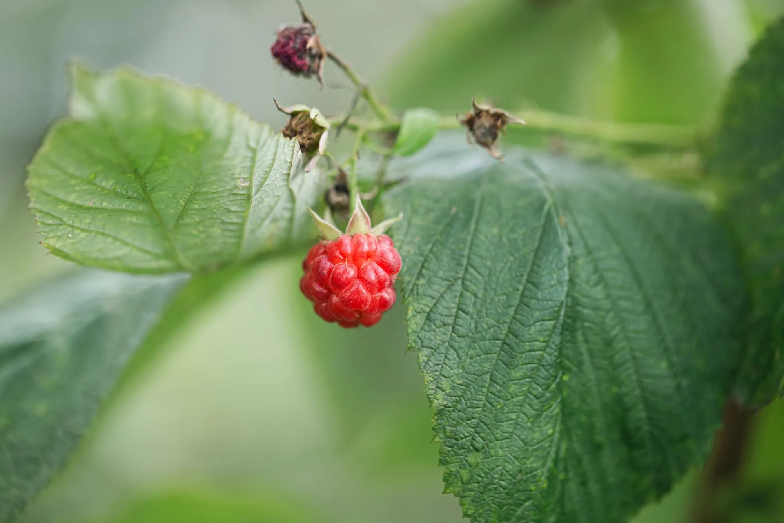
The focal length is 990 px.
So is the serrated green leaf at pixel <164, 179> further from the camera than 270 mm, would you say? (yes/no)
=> no
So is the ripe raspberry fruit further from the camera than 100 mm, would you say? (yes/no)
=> yes
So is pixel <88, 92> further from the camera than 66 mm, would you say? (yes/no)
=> yes
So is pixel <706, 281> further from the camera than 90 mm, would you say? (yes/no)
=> yes
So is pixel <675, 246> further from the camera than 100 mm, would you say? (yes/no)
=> yes
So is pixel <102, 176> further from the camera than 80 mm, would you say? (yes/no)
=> yes
